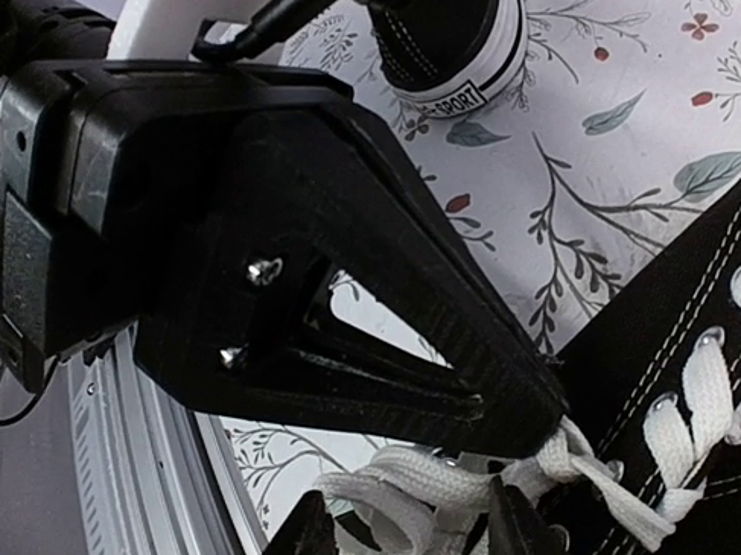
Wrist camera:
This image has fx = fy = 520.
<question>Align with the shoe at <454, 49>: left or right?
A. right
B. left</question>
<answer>A.</answer>
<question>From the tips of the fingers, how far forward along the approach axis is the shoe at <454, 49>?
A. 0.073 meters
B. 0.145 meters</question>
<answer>B.</answer>
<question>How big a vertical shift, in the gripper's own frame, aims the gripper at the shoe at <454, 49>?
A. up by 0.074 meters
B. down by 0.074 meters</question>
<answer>A.</answer>
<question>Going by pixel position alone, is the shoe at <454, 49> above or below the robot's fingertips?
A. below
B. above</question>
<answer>B.</answer>
